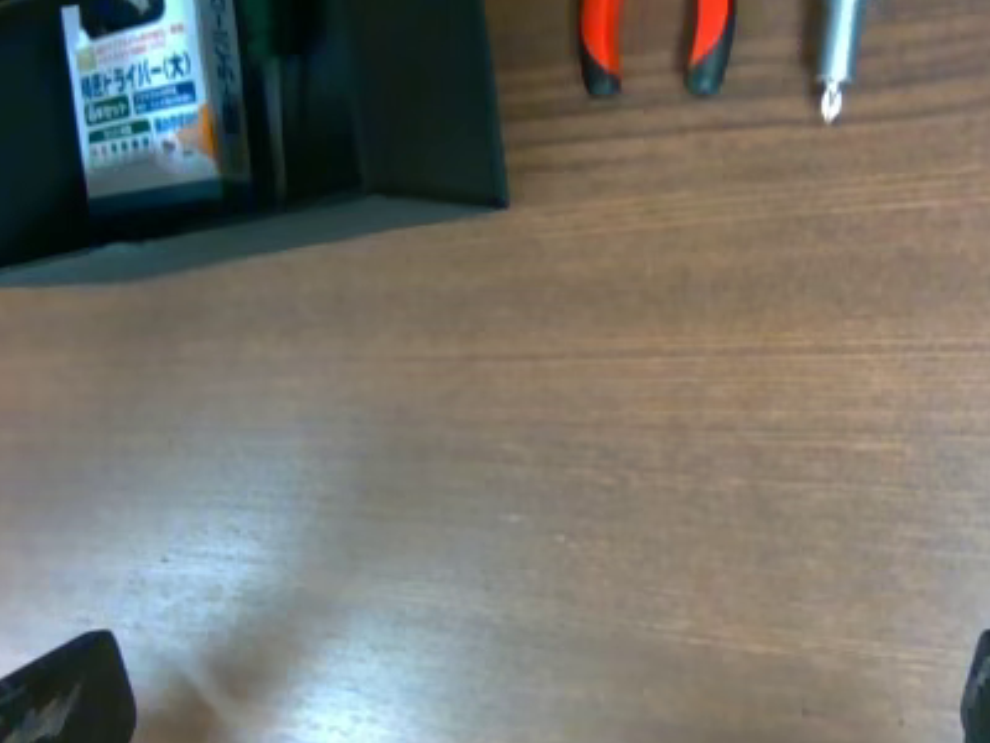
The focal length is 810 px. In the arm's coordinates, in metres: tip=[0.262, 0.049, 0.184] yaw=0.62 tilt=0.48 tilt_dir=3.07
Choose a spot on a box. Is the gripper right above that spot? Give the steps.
Box: pixel (392, 144)
Spot straight below the gripper: (771, 415)
Offset right in the image ~ -0.103 m
Offset up in the image ~ 0.085 m
Image right, in the arm's axes = (cos(yaw), sin(yaw)) = (cos(0.62), sin(0.62)) = (0.814, 0.581)
Image up, in the arm's axes = (-sin(yaw), cos(yaw)) = (-0.581, 0.814)
Move = offset right * image right + offset up * image up = -0.103 * (0.814, 0.581) + 0.085 * (-0.581, 0.814) = (-0.133, 0.009) m
Goal = tip + move = (0.262, 0.049) + (-0.133, 0.009) = (0.129, 0.058) m
Distance to move = sqrt((-0.133)**2 + 0.009**2) = 0.133 m
Lined up (within 0.02 m)? 0.133 >= 0.02, so no
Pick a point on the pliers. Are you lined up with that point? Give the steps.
Pliers: pixel (605, 1)
Spot straight below the gripper: (771, 415)
Offset right in the image ~ -0.057 m
Offset up in the image ~ 0.137 m
Image right, in the arm's axes = (cos(yaw), sin(yaw)) = (cos(0.62), sin(0.62)) = (0.814, 0.581)
Image up, in the arm's axes = (-sin(yaw), cos(yaw)) = (-0.581, 0.814)
Move = offset right * image right + offset up * image up = -0.057 * (0.814, 0.581) + 0.137 * (-0.581, 0.814) = (-0.126, 0.078) m
Goal = tip + move = (0.262, 0.049) + (-0.126, 0.078) = (0.136, 0.127) m
Distance to move = sqrt((-0.126)**2 + 0.078**2) = 0.148 m
Lined up (within 0.02 m)? 0.148 >= 0.02, so no
